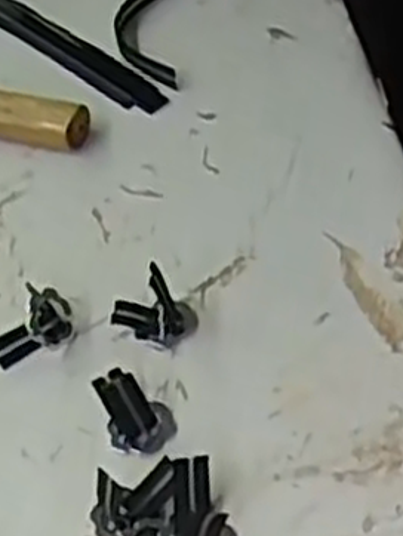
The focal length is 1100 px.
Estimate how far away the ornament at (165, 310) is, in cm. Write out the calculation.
Endpoints: (118, 300), (171, 346)
Physical size ≈ 2.9 cm
Size in pixels = √((171 − 118)² + (346 − 300)²) = 70 px
Depth = focal length × physical size ÷ size in pixels = 1100 × 2.9 ÷ 70 = 45.6 cm
